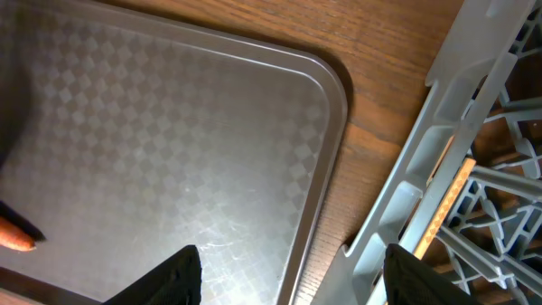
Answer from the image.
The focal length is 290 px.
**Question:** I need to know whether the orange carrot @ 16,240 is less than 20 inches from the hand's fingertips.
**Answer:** Yes

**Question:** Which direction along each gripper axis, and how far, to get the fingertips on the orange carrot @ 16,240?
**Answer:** Left by 10.7 inches, then down by 4.8 inches, then forward by 6.3 inches

